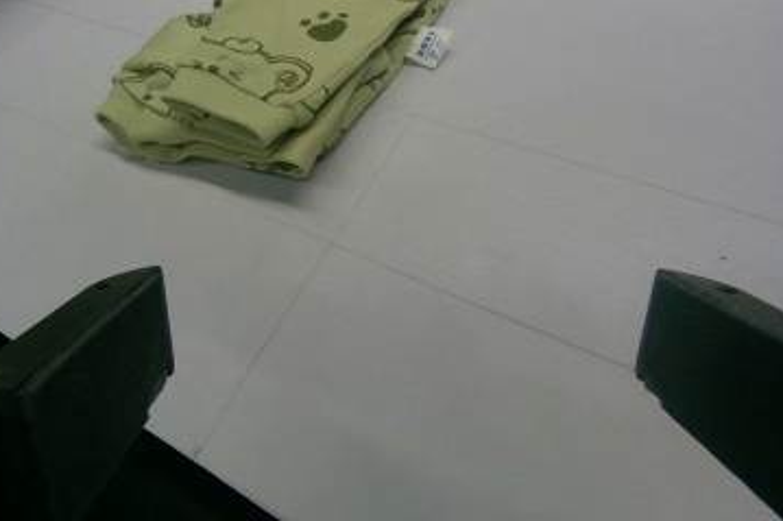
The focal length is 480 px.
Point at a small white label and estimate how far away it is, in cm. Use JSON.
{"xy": [428, 44], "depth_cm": 27.9}
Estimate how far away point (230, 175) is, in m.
0.255
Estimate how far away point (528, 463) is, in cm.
17.0
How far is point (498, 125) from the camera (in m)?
0.252
